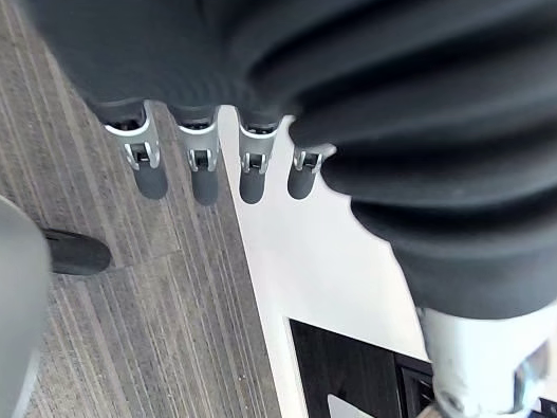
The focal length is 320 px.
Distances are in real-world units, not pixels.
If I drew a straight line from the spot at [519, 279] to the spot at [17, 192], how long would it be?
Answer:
Roughly 586 millimetres in a straight line.
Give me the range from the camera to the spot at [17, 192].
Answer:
Depth: 469 millimetres.
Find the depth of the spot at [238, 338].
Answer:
That's 674 millimetres.
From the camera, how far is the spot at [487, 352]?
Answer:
It's 67 millimetres away.
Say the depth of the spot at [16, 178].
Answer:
468 millimetres or so.
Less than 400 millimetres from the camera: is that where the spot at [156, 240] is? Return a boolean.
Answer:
false
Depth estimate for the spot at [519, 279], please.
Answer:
It's about 58 millimetres away.
